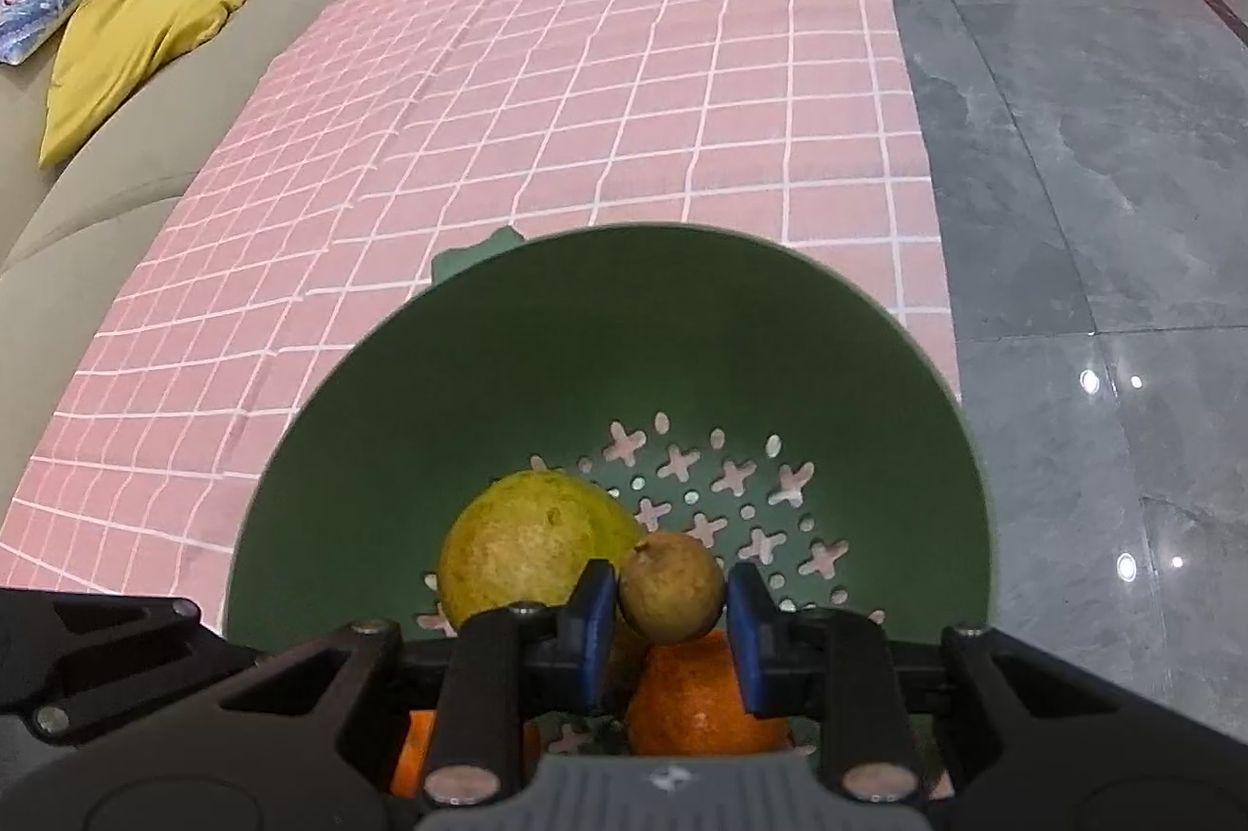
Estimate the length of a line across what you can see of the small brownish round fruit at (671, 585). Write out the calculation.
True span ≈ 2.3 cm
Opposite edges: (671, 531), (671, 644)
Span in the image = 644 - 531 = 113 px
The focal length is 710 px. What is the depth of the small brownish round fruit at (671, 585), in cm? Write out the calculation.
Distance = focal length × true span / span in the image = 710 × 2.3 / 113 = 14.5 cm
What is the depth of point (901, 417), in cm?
16.5
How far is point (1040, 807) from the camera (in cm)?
5.0
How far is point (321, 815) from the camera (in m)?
0.047
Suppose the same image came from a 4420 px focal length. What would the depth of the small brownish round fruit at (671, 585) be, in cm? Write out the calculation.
Distance = focal length × true span / span in the image = 4420 × 2.3 / 113 = 90.0 cm
